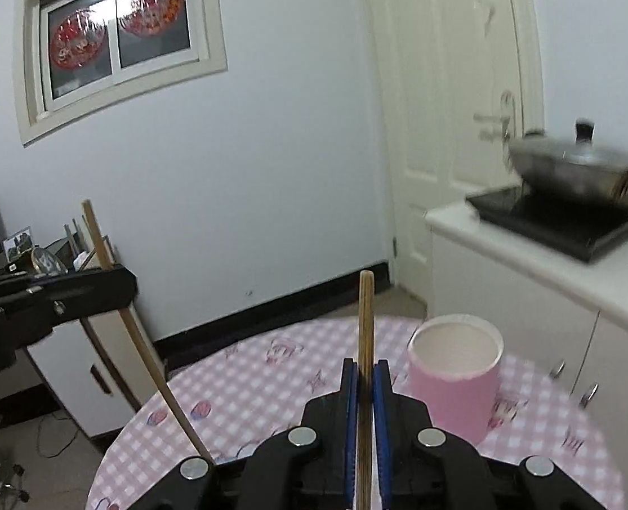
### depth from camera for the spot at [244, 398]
402 mm.

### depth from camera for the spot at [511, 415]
292 mm.

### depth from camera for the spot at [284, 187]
1662 mm.

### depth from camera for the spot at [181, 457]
325 mm.

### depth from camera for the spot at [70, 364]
926 mm.

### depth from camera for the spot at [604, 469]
189 mm.

